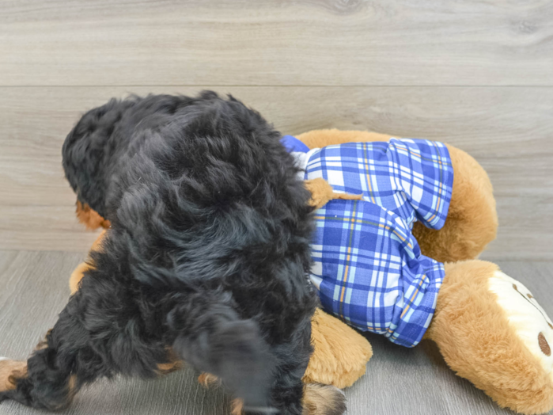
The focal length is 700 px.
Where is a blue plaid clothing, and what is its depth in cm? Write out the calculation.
Location: (378, 233)
Edge pixels: (375, 142), (384, 336)
Size in pixels = √((384 − 375)² + (336 − 142)²) = 194 px
Physical size ≈ 14.4 cm
Depth = focal length × physical size / size in pixels = 700 × 14.4 / 194 = 52.0 cm
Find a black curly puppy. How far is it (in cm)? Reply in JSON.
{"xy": [185, 263], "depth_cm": 43.3}
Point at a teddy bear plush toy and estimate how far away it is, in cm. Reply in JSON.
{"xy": [414, 268], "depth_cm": 53.1}
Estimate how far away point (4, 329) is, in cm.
60.8
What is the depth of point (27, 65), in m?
0.668
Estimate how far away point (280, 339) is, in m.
0.441
